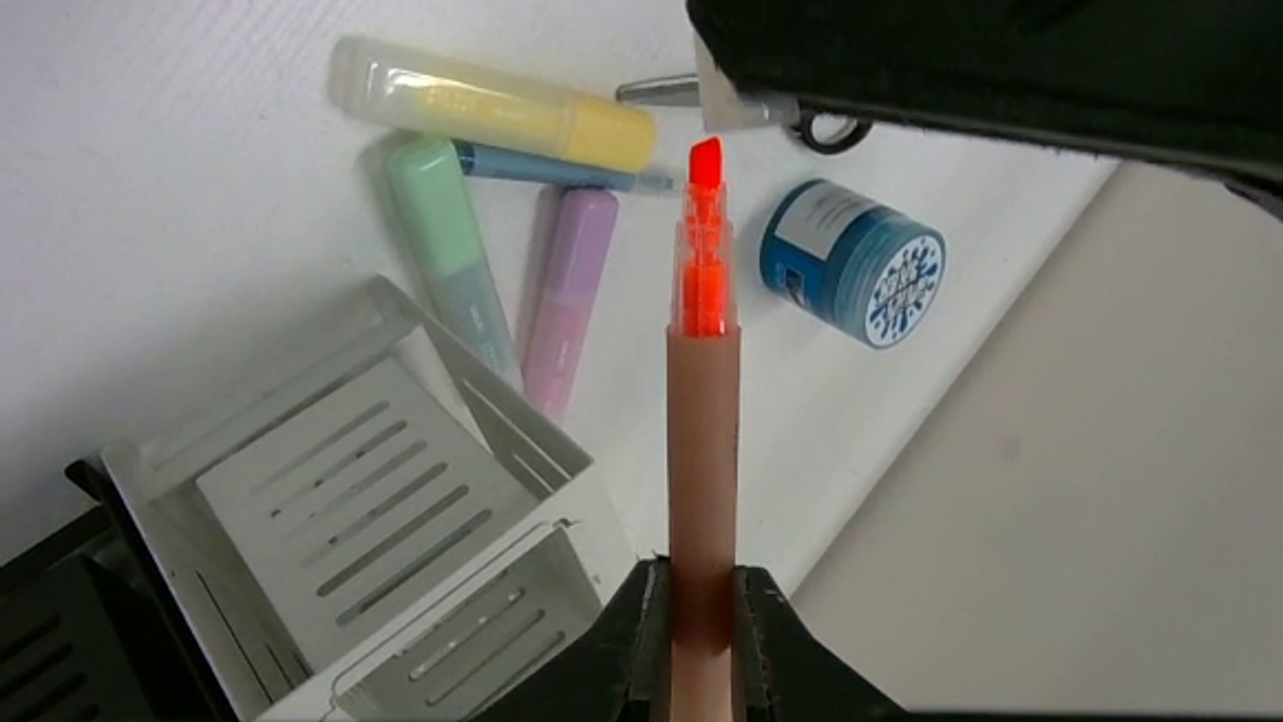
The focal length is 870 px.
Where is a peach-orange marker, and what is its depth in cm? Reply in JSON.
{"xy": [703, 336], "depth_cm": 12.4}
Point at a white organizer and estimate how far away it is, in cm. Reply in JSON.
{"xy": [380, 539], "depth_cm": 24.3}
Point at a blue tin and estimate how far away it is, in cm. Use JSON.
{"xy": [855, 263], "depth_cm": 40.8}
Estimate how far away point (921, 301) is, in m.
0.444
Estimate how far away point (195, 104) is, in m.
0.242
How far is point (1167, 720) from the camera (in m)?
0.033
